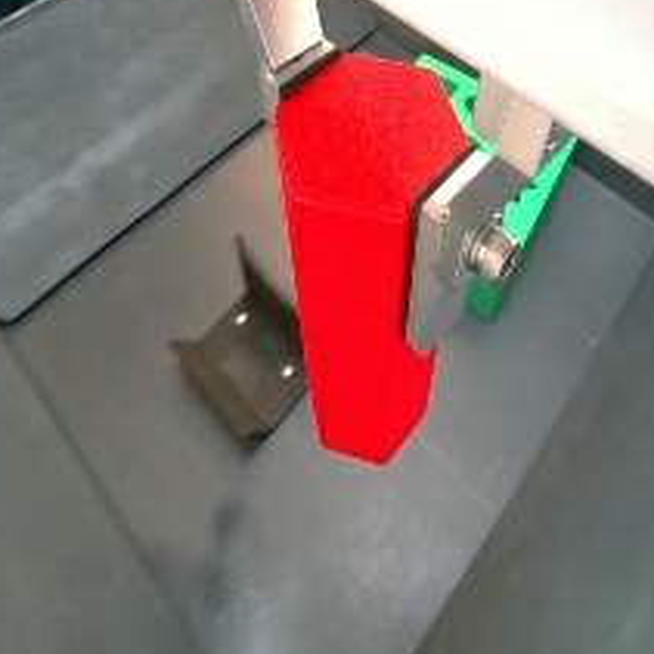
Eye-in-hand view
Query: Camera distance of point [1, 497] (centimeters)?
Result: That's 41 cm.
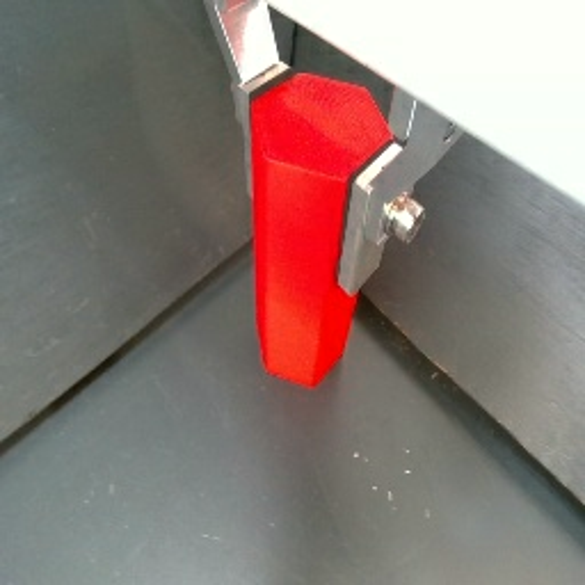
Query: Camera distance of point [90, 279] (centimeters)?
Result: That's 18 cm.
